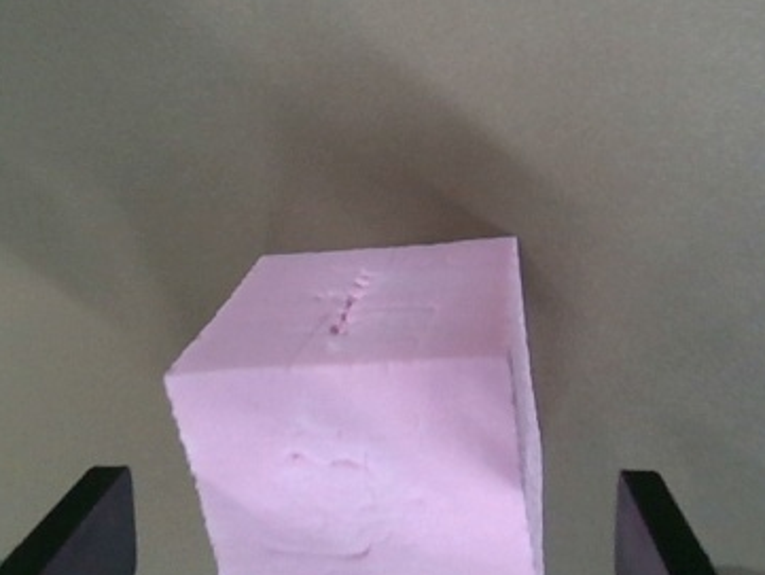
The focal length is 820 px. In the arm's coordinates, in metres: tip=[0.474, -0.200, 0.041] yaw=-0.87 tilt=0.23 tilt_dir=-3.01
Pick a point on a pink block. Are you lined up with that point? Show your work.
Pink block: at (357, 419)
Where the gripper would land: (374, 517)
Error right in the image ≈ 0.000 m
Error up in the image ≈ 0.028 m
Image right, in the arm's axes = (cos(yaw), sin(yaw)) = (cos(-0.87), sin(-0.87)) = (0.645, -0.764)
Image up, in the arm's axes = (-sin(yaw), cos(yaw)) = (0.764, 0.645)
Move = error right · image right + error up · image up = 0.000 · (0.645, -0.764) + 0.028 · (0.764, 0.645) = (0.021, 0.018) m
Goal = tip + move = (0.474, -0.200) + (0.021, 0.018) = (0.495, -0.182) m
Length of the move = √(0.021² + 0.018²) = 0.028 m
Lined up (within 0.02 m)? 0.028 ≥ 0.02, so no
